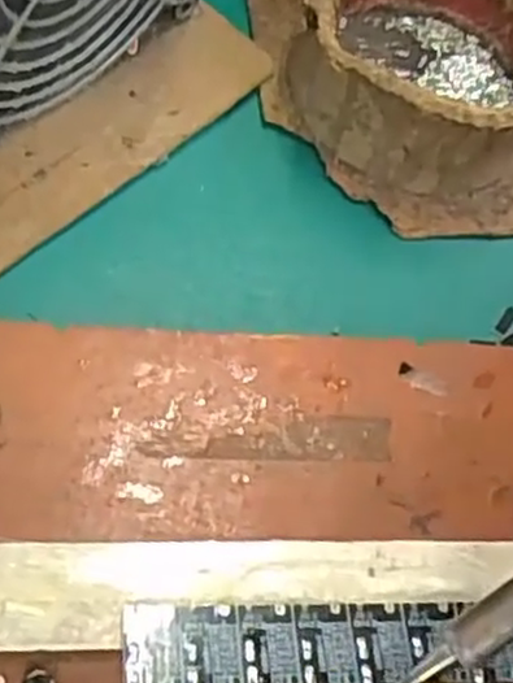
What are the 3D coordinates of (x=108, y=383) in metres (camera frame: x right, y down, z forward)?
(-0.039, 0.011, 0.225)

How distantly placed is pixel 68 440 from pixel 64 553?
46 millimetres

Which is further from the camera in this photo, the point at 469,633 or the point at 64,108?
the point at 64,108

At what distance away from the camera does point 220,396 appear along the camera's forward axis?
0.23 meters

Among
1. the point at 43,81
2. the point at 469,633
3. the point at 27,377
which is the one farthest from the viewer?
the point at 43,81

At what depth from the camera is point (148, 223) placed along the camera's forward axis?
253 millimetres

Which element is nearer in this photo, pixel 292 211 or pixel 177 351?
pixel 177 351

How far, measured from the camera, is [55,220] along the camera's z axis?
0.24 m

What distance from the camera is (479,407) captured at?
24.2cm

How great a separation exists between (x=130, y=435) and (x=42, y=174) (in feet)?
0.28

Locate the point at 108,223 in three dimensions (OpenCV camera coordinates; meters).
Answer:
(-0.044, -0.035, 0.249)

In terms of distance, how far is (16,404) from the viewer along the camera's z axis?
217mm

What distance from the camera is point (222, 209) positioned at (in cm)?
26.2

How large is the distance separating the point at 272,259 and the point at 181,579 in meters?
0.11

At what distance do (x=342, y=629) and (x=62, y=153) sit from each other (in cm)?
15.6

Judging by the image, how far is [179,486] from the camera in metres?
0.22

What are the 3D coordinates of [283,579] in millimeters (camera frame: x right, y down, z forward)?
(5, 47, 180)

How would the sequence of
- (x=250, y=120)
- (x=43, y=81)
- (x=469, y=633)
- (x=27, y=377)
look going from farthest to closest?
1. (x=250, y=120)
2. (x=43, y=81)
3. (x=27, y=377)
4. (x=469, y=633)

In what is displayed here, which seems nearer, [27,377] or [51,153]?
[27,377]

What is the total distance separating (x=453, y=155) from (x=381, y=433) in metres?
0.09

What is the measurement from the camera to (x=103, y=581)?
0.567 feet

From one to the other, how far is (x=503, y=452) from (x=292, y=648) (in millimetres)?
92

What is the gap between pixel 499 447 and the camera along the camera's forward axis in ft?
0.79
